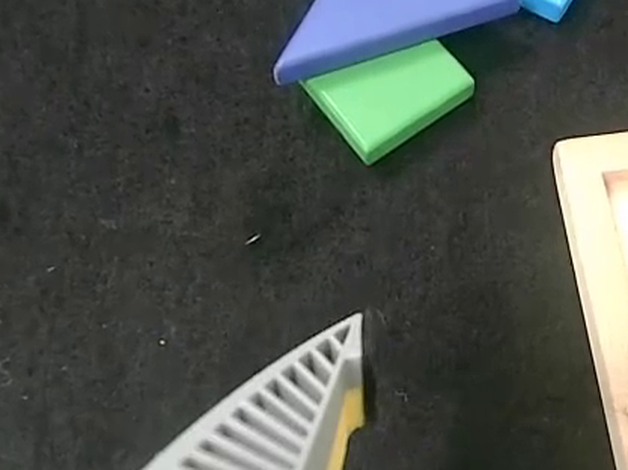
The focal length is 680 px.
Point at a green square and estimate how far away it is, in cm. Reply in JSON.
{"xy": [389, 95], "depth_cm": 17.3}
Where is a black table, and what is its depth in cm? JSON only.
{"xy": [122, 247], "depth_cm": 17.1}
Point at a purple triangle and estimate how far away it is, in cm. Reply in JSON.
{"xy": [384, 5], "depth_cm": 17.2}
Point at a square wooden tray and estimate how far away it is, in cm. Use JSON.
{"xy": [595, 261], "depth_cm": 16.2}
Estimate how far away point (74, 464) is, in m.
0.155
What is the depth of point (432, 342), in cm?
16.2
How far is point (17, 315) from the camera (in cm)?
16.6
